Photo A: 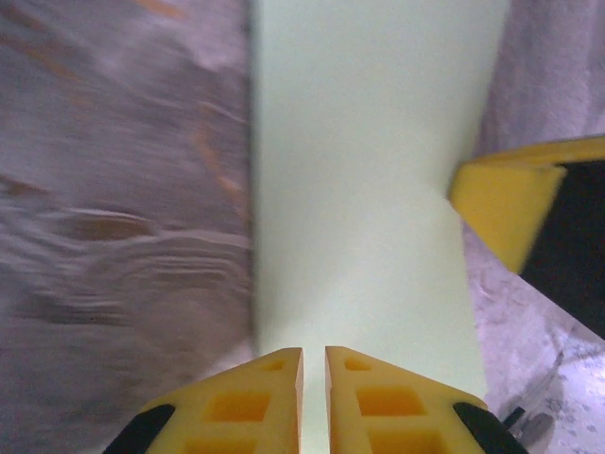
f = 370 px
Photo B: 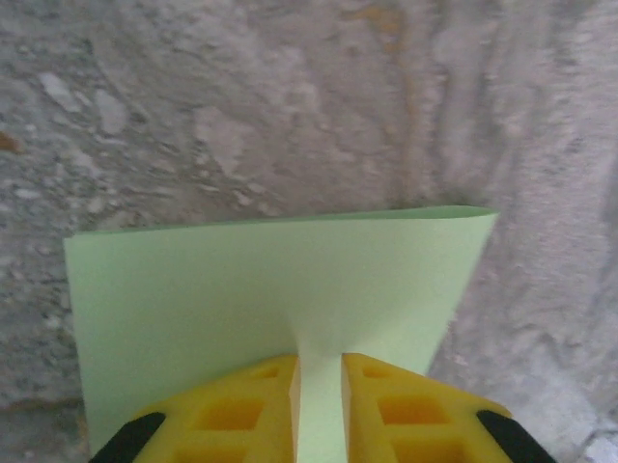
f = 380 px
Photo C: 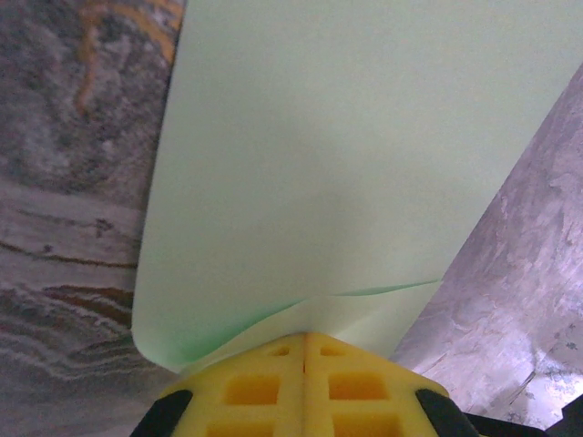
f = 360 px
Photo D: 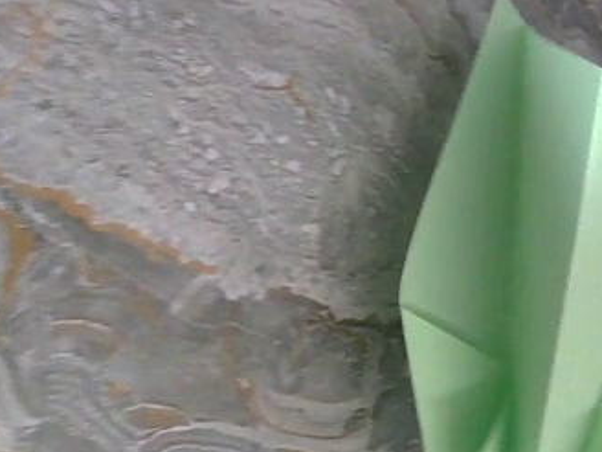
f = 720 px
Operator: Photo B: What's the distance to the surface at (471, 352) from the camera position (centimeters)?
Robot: 16 centimetres.
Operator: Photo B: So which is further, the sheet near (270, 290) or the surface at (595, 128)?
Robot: The surface at (595, 128).
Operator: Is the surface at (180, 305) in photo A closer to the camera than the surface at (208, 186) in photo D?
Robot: Yes.
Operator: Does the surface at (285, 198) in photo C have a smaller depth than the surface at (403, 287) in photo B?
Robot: Yes.
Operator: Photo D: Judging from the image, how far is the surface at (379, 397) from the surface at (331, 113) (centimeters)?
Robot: 9 centimetres.
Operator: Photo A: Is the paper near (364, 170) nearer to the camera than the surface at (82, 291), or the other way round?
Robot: The surface at (82, 291).
